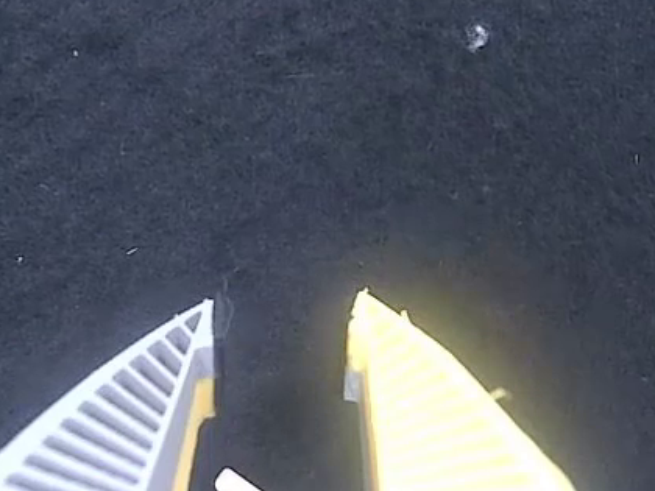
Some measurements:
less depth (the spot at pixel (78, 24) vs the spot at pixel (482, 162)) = spot at pixel (78, 24)
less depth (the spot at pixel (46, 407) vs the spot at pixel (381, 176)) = spot at pixel (46, 407)
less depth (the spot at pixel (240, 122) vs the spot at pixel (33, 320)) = spot at pixel (33, 320)
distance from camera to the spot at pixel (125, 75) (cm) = 19
